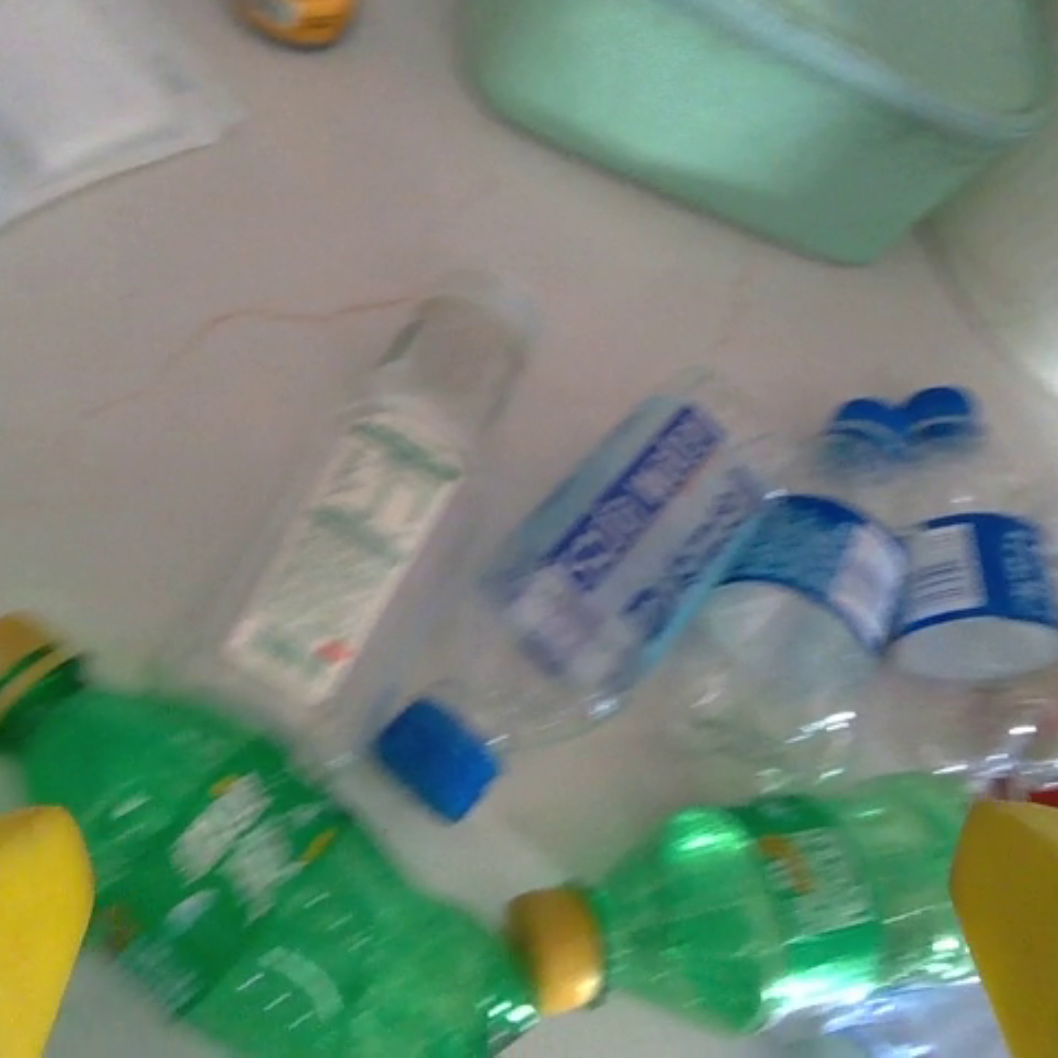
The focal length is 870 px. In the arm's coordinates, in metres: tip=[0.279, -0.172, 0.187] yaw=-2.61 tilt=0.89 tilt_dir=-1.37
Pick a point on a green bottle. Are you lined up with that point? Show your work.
Green bottle: pixel (250, 902)
Going straight down, the gripper lands at: (328, 861)
Gap right in the image ≈ -0.016 m
Gap up in the image ≈ -0.008 m
Image right, in the arm's axes = (cos(yaw), sin(yaw)) = (cos(-2.61), sin(-2.61)) = (-0.862, -0.507)
Image up, in the arm's axes = (-sin(yaw), cos(yaw)) = (0.507, -0.862)
Move = gap right × image right + gap up × image up = -0.016 × (-0.862, -0.507) + (-0.008) × (0.507, -0.862) = (0.010, 0.015) m
Goal = tip + move = (0.279, -0.172) + (0.010, 0.015) = (0.289, -0.157) m
Distance to move = √(0.010² + 0.015²) = 0.018 m
Lined up (within 0.02 m)? 0.018 < 0.02, so yes
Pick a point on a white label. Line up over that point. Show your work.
White label: pixel (382, 494)
Going straight down, the gripper lands at: (328, 861)
Gap right in the image ≈ 0.007 m
Gap up in the image ≈ 0.089 m
Image right, in the arm's axes = (cos(yaw), sin(yaw)) = (cos(-2.61), sin(-2.61)) = (-0.862, -0.507)
Image up, in the arm's axes = (-sin(yaw), cos(yaw)) = (0.507, -0.862)
Move = gap right × image right + gap up × image up = 0.007 × (-0.862, -0.507) + 0.089 × (0.507, -0.862) = (0.039, -0.080) m
Goal = tip + move = (0.279, -0.172) + (0.039, -0.080) = (0.318, -0.252) m
Distance to move = √(0.039² + (-0.080)²) = 0.089 m
Lined up before the move (within 0.02 m)? 0.089 ≥ 0.02, so no
